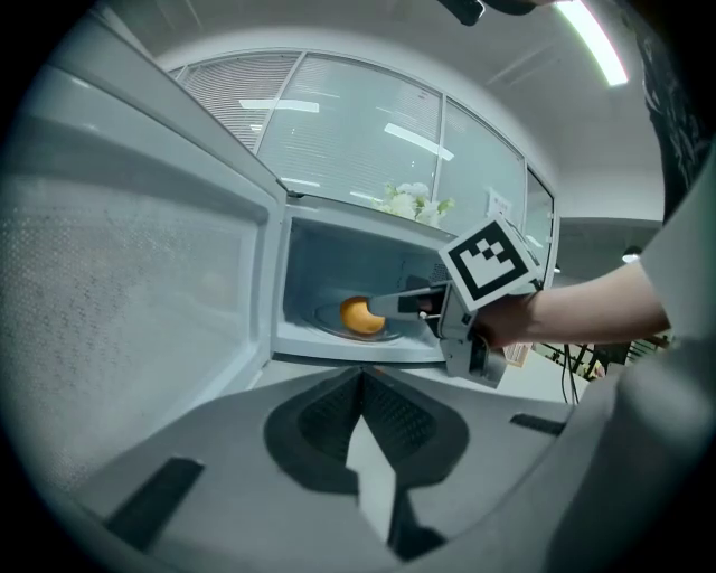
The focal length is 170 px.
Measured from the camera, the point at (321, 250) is 18.5 inches away.
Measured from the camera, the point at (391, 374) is 3.7 inches away.
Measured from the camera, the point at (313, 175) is 31.2 inches away.
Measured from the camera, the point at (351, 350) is 10.3 inches away.
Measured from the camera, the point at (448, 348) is 6.6 inches away.
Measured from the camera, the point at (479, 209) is 41.2 inches away.
